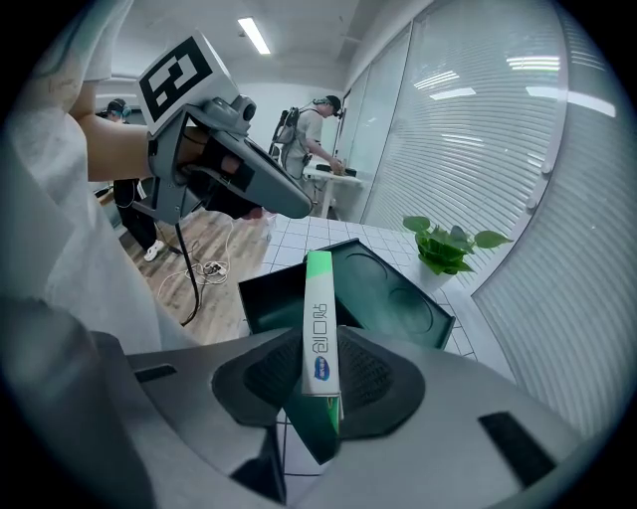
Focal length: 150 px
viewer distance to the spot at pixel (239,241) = 164.8 cm
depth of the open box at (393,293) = 23.0 cm
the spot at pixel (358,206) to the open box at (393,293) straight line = 151.0 cm
